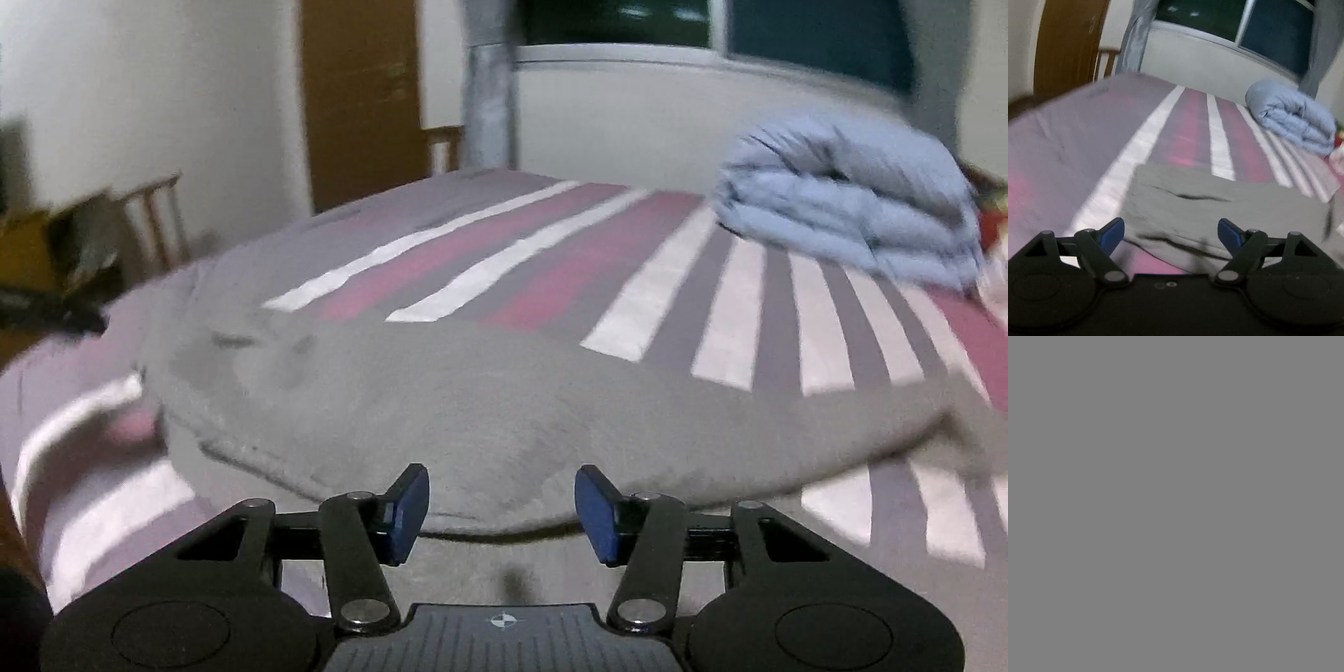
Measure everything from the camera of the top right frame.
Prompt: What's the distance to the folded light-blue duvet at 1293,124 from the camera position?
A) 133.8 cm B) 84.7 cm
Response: B) 84.7 cm

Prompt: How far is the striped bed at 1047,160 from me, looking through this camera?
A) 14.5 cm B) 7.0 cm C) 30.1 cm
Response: C) 30.1 cm

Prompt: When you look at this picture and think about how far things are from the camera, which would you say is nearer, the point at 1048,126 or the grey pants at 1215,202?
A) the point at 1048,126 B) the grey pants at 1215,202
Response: B) the grey pants at 1215,202

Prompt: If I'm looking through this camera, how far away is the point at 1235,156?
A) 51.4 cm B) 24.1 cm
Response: A) 51.4 cm

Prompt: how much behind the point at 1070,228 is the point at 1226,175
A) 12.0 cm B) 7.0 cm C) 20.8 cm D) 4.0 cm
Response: C) 20.8 cm

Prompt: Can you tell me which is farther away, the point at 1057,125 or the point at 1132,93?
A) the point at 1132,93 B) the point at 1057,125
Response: A) the point at 1132,93

